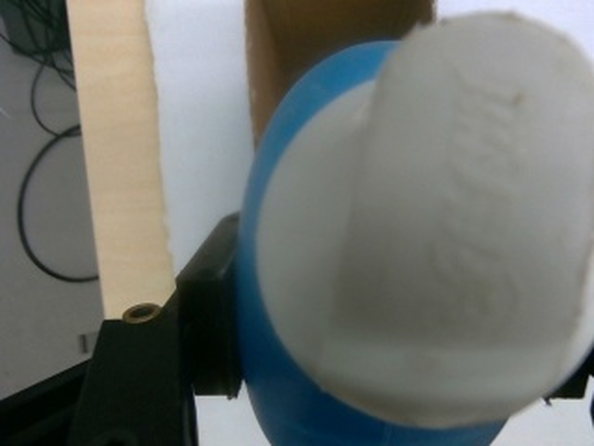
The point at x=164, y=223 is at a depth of 40 cm.
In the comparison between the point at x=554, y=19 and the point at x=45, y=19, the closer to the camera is the point at x=554, y=19.
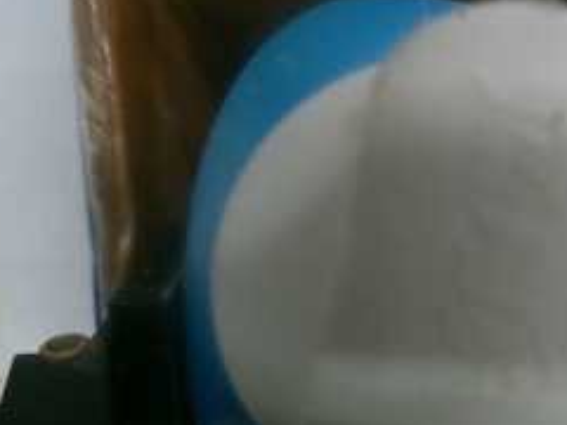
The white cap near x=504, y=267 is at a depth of 6 cm.
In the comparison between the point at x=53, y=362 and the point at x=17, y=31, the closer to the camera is the point at x=53, y=362.
